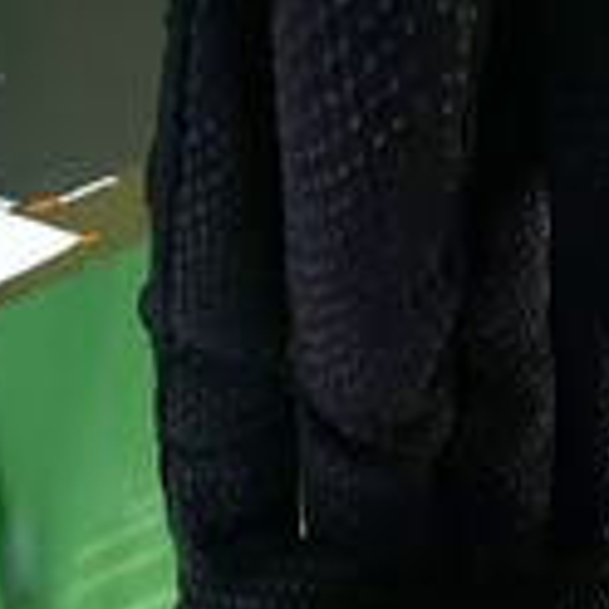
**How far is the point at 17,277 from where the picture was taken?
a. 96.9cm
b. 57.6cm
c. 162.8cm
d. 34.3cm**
d

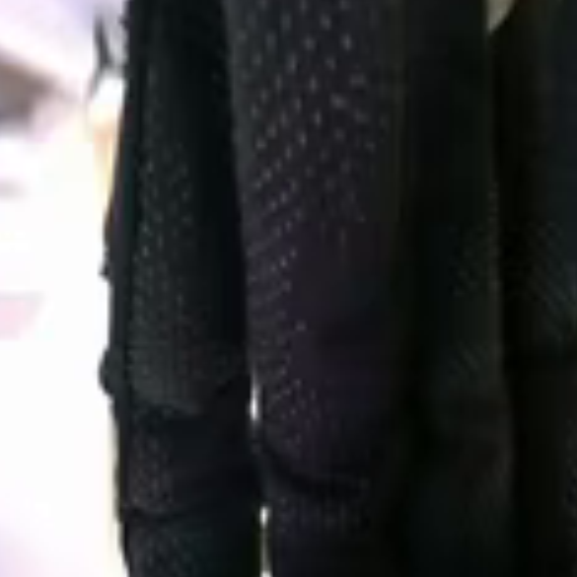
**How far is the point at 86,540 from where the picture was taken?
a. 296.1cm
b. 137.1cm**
a

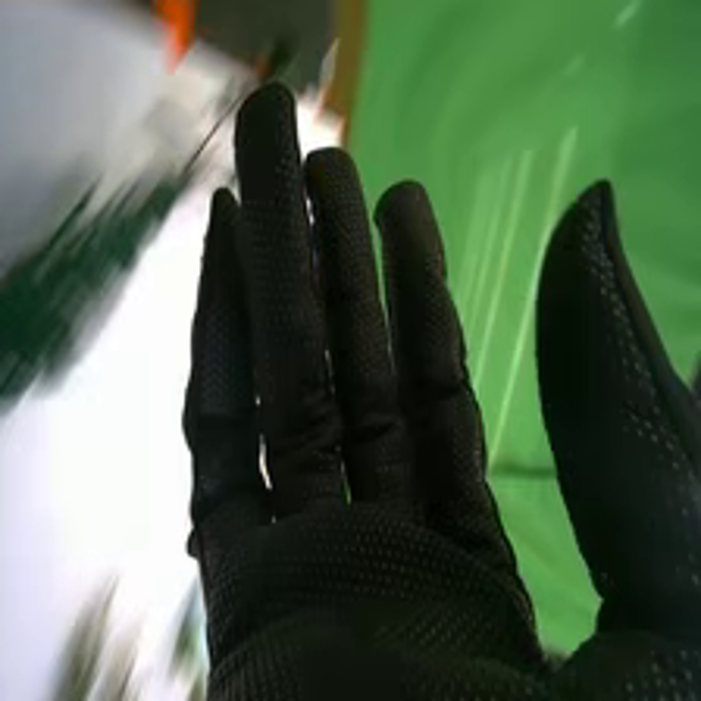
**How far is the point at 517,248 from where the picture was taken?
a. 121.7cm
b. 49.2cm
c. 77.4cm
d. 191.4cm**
a

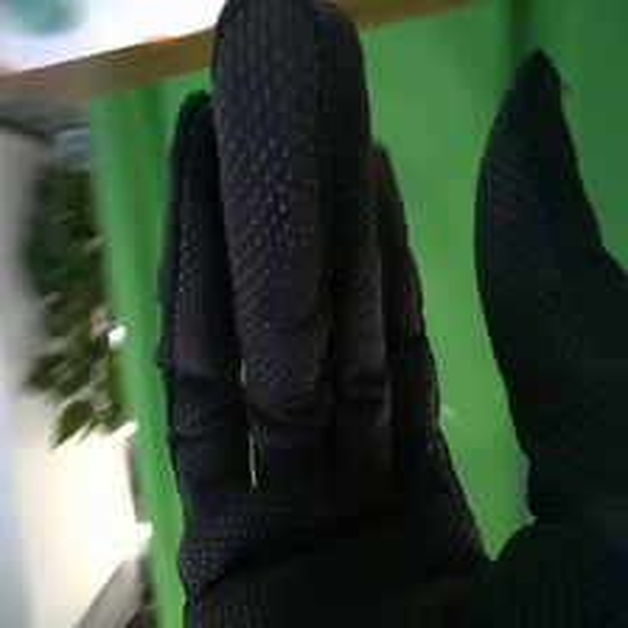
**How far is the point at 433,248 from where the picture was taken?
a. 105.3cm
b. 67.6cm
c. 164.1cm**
a

